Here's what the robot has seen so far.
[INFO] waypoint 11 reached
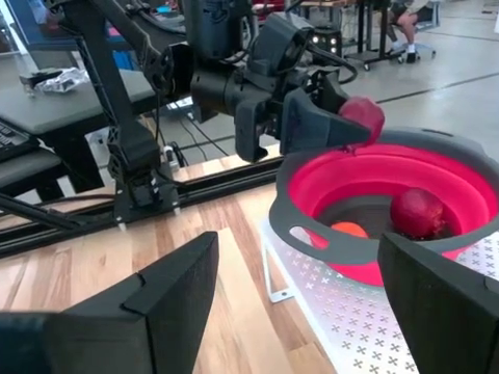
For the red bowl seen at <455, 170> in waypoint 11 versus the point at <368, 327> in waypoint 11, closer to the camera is the point at <368, 327> in waypoint 11.
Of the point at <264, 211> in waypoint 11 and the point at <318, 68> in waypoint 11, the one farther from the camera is the point at <264, 211> in waypoint 11.
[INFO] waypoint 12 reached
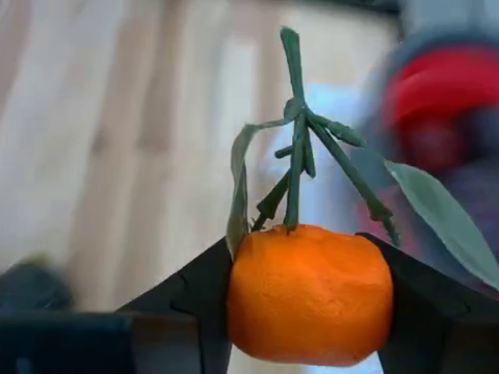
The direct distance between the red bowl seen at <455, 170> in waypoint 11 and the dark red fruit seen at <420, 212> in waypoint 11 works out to 5.8 cm.
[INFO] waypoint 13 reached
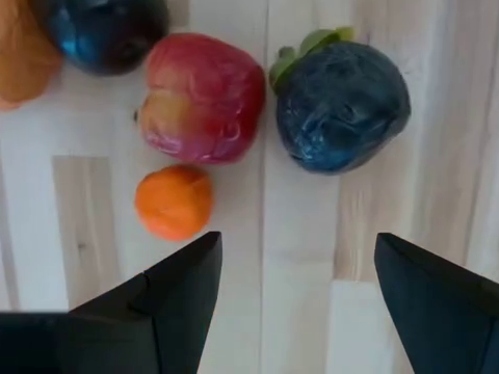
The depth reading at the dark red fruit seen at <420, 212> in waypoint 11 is 32.3 cm.
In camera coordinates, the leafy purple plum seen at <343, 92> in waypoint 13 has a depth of 13.7 cm.
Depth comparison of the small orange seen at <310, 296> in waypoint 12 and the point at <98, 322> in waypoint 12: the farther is the small orange seen at <310, 296> in waypoint 12.
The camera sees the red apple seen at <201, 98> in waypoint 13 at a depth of 14.5 cm.
